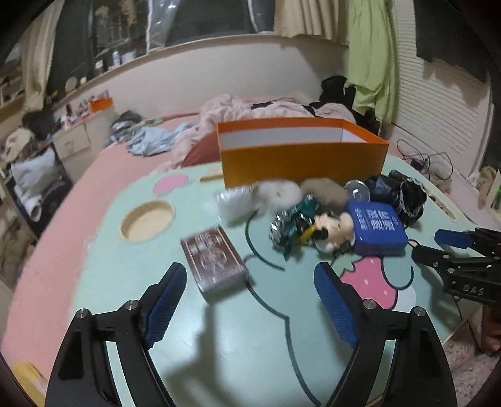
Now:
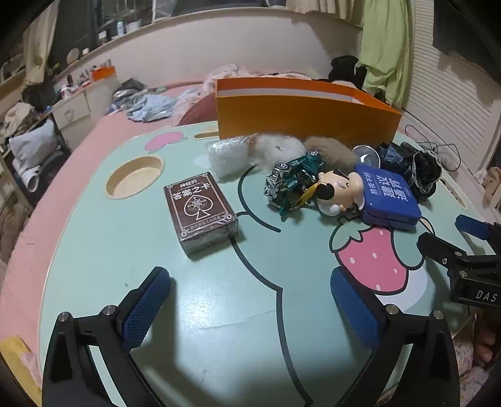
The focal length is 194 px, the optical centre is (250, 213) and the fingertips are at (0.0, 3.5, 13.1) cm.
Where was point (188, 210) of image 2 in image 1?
[206, 261]
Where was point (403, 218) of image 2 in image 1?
[391, 245]
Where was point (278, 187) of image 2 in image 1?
[281, 233]
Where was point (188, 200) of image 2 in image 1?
[204, 254]
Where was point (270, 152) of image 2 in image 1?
[272, 199]
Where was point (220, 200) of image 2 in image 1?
[233, 254]
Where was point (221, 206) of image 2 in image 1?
[234, 260]
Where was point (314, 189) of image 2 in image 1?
[311, 233]
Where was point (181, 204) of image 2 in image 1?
[198, 257]
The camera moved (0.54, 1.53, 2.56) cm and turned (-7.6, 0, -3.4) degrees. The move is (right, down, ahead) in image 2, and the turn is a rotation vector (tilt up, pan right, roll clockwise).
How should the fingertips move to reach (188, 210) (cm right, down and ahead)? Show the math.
Same point in image 1: (206, 261)
Lens distortion: too large to triangulate
Depth by eye ~ 12.4 cm
Right of the camera = (x - centre x) * depth / focal length = (188 - 250) * 12.4 / 194 = -4.0 cm
Down from the camera = (y - centre y) * depth / focal length = (210 - 213) * 12.4 / 194 = -0.2 cm
From the fingertips = (right, down, depth) - fingertips = (-4.0, -0.2, 12.4) - (0.0, 3.5, 13.1) = (-4.0, -3.7, -0.7) cm
Would the fingertips close on that exact spot? no
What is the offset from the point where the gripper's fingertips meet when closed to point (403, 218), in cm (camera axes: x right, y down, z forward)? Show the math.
Same point in image 1: (391, 245)
Lens distortion: too large to triangulate
Depth by eye ~ 12.1 cm
Right of the camera ~ 12.5 cm
Down from the camera ~ 0.4 cm
From the fingertips = (right, down, depth) - fingertips = (12.5, 0.4, 12.1) - (0.0, 3.5, 13.1) = (12.5, -3.1, -1.0) cm
Would the fingertips close on that exact spot? no
